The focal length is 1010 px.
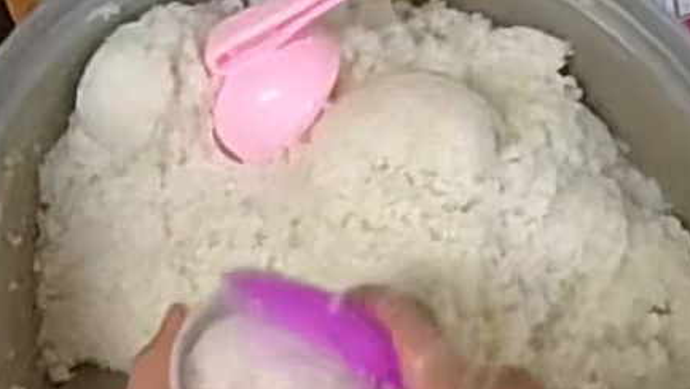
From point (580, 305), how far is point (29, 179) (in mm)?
338

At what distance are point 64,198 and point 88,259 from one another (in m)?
0.04

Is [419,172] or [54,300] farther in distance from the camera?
[54,300]

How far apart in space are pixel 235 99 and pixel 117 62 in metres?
0.07

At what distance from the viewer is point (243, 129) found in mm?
626

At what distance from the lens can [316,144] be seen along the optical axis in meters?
0.59

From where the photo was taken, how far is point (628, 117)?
25.36 inches

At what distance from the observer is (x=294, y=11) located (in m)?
0.59

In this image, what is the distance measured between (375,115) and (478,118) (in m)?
0.06

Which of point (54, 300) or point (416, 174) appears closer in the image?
point (416, 174)

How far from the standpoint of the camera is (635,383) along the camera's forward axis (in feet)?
1.89

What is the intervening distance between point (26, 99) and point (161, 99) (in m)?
0.08

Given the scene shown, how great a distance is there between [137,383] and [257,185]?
23.4cm

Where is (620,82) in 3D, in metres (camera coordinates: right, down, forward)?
(0.173, -0.071, 0.634)

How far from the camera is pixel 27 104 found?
589mm

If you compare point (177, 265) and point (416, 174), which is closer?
point (416, 174)

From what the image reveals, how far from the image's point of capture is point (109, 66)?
599 millimetres

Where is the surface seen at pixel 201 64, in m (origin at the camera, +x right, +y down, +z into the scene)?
(-0.087, -0.079, 0.606)

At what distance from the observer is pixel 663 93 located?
60.7cm

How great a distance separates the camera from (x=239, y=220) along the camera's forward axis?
2.060 feet

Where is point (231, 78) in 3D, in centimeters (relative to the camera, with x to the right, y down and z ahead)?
(-6.9, -7.1, 61.1)
